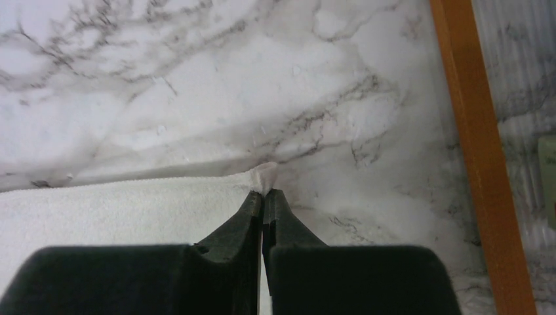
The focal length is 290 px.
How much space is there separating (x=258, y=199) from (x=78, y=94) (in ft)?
0.56

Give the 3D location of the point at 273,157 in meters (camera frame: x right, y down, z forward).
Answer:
(-0.004, -0.001, 0.196)

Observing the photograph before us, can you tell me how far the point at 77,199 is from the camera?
20.9cm

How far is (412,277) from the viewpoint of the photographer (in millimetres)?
32

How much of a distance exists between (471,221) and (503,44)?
0.12m

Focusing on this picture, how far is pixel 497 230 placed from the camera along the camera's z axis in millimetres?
167

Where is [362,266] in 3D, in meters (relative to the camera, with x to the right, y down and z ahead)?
(0.009, 0.012, 0.033)

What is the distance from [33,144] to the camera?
0.686ft

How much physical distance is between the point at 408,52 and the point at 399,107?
3.5 centimetres

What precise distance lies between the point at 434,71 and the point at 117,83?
216mm

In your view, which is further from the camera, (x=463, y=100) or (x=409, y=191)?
(x=409, y=191)

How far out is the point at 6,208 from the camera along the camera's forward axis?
0.21m

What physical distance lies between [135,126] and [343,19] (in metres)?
0.16

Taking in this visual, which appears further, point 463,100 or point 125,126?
point 125,126

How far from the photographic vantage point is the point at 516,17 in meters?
0.17

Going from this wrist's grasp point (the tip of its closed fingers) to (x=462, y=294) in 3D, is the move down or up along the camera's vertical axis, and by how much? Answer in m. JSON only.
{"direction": "down", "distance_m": 0.074}

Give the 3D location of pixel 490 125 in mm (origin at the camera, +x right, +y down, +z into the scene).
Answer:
(121, -20, 162)

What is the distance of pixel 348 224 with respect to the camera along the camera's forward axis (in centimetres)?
19.5

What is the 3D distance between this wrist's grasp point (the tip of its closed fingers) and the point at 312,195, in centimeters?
5.5

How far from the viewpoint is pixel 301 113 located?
0.19 meters

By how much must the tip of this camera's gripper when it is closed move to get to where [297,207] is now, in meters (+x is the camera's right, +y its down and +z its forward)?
(0.019, 0.015, 0.048)

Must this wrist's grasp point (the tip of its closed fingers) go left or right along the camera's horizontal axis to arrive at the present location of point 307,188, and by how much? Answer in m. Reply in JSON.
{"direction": "right", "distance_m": 0.025}

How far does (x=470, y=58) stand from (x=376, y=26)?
5.9 cm

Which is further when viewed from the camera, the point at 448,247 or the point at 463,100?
the point at 448,247

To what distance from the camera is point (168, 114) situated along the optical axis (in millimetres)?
199
